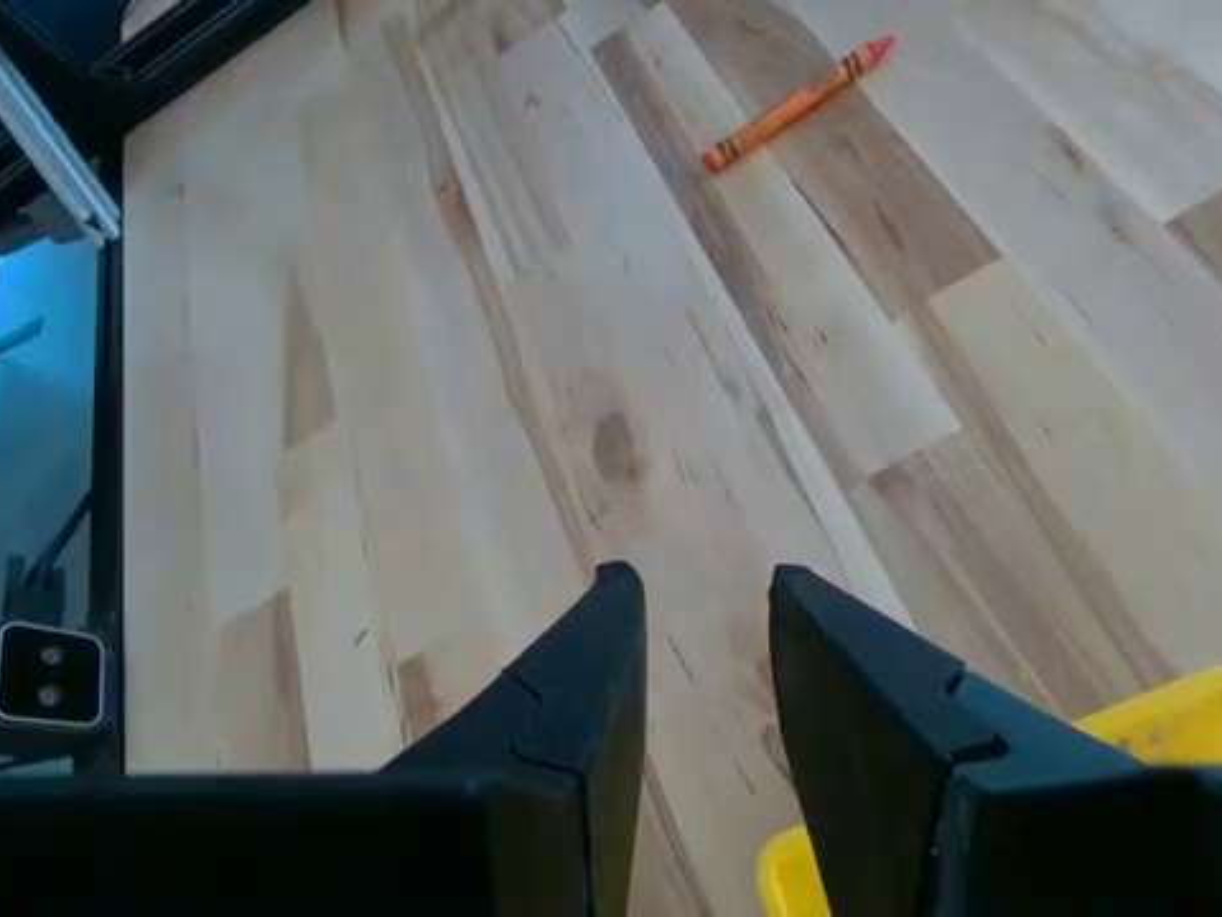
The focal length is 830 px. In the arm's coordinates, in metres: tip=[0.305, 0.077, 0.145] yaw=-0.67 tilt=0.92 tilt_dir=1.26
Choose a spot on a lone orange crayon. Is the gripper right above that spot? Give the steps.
Lone orange crayon: at (803, 103)
Where the gripper would land: (904, 753)
Offset right in the picture: about -0.003 m
Offset up in the picture: about 0.257 m
Picture right, in the arm's axes = (cos(yaw), sin(yaw)) = (cos(-0.67), sin(-0.67)) = (0.784, -0.621)
Picture up, in the arm's axes = (-sin(yaw), cos(yaw)) = (0.621, 0.784)
Move = offset right * picture right + offset up * picture up = -0.003 * (0.784, -0.621) + 0.257 * (0.621, 0.784) = (0.157, 0.203) m
New position = tip + move = (0.305, 0.077) + (0.157, 0.203) = (0.462, 0.280) m
Distance to move = sqrt(0.157^2 + 0.203^2) = 0.257 m
Lined up (within 0.02 m)? 0.257 >= 0.02, so no
